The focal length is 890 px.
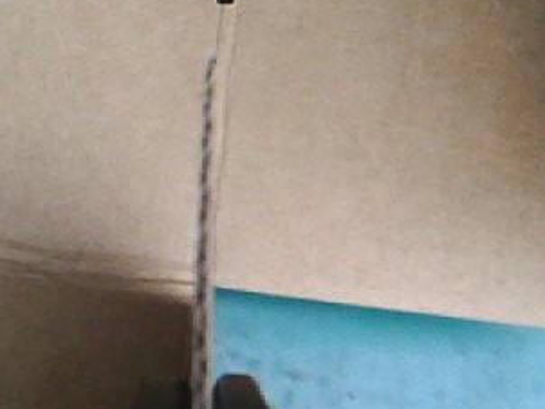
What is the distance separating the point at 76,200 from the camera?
18.1cm

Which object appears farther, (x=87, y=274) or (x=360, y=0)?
(x=360, y=0)

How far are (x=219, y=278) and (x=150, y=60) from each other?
5.0 centimetres

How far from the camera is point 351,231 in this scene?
200 mm

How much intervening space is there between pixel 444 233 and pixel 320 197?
0.102 feet

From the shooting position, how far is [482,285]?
0.688 feet

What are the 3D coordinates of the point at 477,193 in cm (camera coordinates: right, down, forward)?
(4.7, -0.3, 21.3)

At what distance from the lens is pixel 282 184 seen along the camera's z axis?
197mm

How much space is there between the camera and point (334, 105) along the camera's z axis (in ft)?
0.672

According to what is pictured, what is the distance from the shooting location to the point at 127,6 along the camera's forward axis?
19.3cm

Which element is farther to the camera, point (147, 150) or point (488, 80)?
point (488, 80)

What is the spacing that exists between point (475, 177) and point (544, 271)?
0.027 meters

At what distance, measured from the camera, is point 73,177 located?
18.2 cm

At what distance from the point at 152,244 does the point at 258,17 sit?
0.190ft

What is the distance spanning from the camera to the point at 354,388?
0.643 feet

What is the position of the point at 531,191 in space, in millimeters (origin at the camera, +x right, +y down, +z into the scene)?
(61, -3, 219)

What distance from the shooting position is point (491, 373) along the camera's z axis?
209 millimetres

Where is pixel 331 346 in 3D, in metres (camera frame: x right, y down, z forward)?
(0.013, 0.031, 0.195)

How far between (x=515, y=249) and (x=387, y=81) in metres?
0.049

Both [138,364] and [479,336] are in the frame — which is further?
[479,336]

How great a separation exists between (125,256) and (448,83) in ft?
0.290
